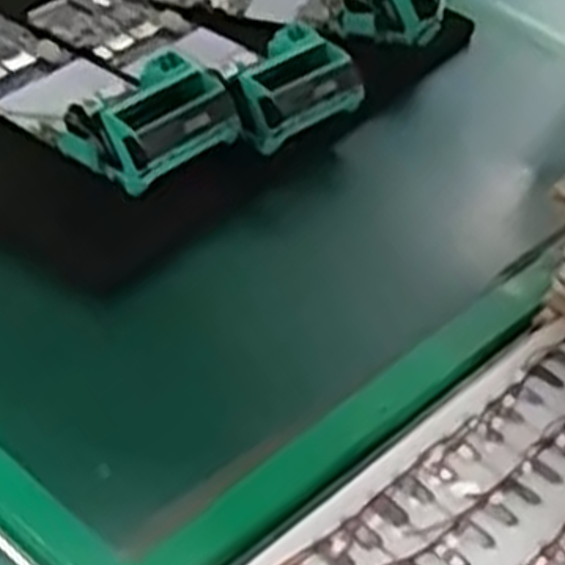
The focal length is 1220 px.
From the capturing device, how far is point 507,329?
564 millimetres

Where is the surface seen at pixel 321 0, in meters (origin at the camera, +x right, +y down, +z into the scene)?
(0.024, -0.165, 0.725)

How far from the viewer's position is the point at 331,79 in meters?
0.626

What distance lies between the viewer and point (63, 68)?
0.658 meters

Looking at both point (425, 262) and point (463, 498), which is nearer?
point (463, 498)

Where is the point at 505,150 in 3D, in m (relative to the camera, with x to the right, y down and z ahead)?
(0.133, -0.079, 0.724)

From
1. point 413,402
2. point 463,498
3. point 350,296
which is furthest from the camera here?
point 350,296

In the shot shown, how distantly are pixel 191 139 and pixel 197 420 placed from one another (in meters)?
0.135

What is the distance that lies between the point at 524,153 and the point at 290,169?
0.518 feet

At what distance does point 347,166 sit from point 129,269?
15.3 centimetres

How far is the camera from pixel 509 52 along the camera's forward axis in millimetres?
750

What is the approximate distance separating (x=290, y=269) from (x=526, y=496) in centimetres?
21.6

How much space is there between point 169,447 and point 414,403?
0.409 feet

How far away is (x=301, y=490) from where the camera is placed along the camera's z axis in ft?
1.612

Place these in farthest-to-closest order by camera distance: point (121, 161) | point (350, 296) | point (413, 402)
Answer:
1. point (350, 296)
2. point (121, 161)
3. point (413, 402)

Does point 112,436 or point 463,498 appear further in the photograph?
point 112,436

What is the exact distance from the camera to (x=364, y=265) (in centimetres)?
67.0

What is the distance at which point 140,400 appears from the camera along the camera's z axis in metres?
0.573

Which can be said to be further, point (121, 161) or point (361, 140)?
point (361, 140)

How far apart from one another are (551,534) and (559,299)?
0.437 ft

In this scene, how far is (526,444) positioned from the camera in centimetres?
49.0

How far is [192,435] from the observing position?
595mm

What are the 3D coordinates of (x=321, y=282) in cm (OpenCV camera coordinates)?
(2.1, 0.0, 65.3)
